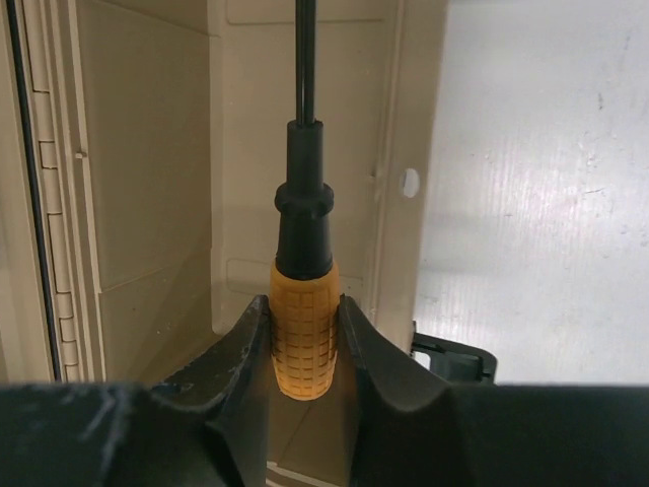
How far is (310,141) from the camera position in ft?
0.369

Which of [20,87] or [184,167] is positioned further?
[184,167]

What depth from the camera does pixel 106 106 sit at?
0.980 ft

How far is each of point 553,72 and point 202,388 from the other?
1.200ft

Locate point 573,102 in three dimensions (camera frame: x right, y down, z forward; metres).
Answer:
(0.190, -0.108, 0.340)

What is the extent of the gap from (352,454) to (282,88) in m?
0.361

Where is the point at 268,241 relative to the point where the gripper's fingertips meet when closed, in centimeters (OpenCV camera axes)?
(-5.2, -2.1, 29.7)

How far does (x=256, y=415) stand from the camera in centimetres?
9.3

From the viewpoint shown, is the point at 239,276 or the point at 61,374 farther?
the point at 239,276

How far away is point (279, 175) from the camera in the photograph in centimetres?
42.4

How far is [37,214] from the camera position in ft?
0.947

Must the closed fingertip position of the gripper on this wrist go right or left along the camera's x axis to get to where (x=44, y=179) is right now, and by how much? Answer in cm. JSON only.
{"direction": "left", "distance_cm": 18.1}

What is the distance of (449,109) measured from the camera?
366 millimetres

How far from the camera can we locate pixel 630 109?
0.330 m

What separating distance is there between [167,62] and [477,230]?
0.295 meters

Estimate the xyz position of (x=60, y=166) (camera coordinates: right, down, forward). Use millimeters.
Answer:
(-174, -50, 282)

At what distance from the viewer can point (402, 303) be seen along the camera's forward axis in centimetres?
23.8

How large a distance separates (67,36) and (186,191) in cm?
16.0

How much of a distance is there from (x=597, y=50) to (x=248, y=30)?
0.931 ft

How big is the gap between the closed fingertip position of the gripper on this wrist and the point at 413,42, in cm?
13.5

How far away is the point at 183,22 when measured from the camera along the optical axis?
1.188 ft

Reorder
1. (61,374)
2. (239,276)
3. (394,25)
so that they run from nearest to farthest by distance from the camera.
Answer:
(394,25) < (61,374) < (239,276)

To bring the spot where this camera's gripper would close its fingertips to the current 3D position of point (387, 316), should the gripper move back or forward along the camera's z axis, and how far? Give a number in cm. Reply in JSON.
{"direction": "forward", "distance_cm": 9.3}

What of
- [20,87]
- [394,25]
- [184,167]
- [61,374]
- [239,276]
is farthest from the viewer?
[239,276]

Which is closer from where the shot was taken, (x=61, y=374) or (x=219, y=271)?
(x=61, y=374)

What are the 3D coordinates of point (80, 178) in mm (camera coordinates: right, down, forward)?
(-166, -45, 292)

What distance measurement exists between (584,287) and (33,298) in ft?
1.398
